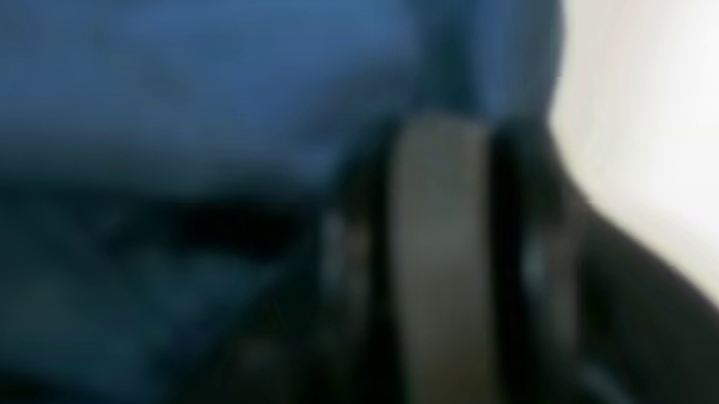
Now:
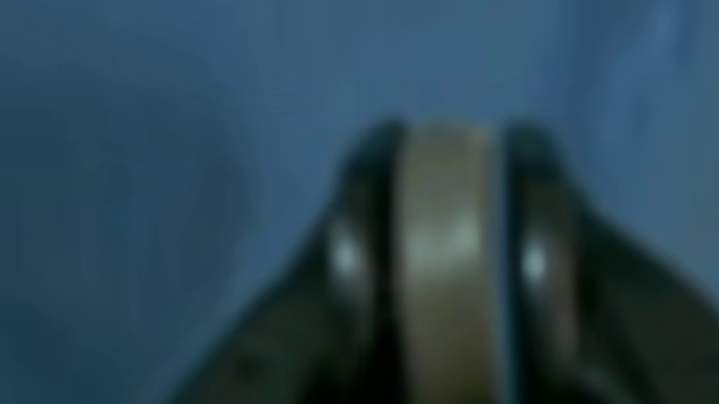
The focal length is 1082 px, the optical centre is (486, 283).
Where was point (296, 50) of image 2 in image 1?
out of view
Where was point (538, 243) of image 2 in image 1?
on the gripper
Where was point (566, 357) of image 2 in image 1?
on the gripper
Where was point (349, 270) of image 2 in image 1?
on the gripper
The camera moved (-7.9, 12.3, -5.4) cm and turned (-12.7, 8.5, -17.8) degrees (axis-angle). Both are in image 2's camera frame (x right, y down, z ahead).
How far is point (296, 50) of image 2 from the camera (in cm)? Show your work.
Match in image 1: out of view, so can't triangulate
Depth by eye ≈ 15.7 cm
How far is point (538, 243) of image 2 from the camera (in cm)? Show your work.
Match in image 1: it moves with the camera, so can't triangulate
Depth by eye ≈ 9.2 cm
